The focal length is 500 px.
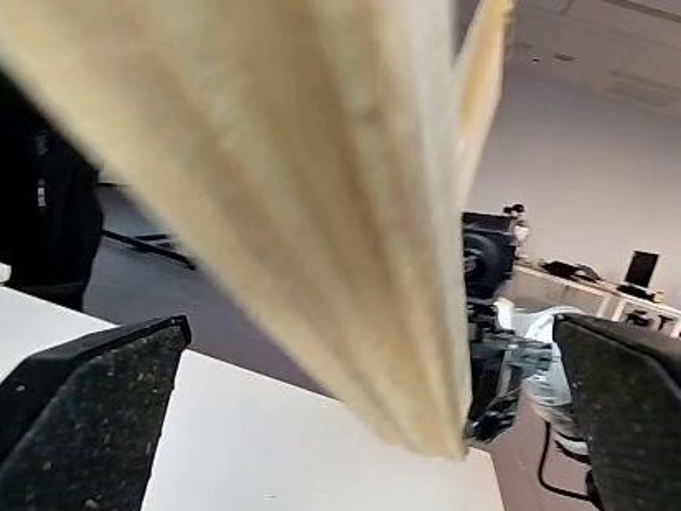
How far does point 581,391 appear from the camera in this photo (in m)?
0.086

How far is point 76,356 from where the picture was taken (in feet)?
0.226

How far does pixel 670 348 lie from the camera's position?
6.9 cm

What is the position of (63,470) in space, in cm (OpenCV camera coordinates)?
(-3.4, 2.6, 6.0)

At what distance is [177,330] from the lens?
0.093m

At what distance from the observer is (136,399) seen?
0.260 ft

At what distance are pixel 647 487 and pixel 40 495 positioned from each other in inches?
2.99

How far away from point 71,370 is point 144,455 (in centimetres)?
2.4

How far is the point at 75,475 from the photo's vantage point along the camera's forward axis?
0.062 metres

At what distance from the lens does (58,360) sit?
2.69 inches

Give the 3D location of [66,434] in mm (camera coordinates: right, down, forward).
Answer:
(-34, 22, 61)

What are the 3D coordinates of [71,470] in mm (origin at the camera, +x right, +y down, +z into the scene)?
(-34, 27, 62)

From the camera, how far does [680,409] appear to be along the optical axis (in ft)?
0.194

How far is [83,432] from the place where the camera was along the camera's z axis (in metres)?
0.065
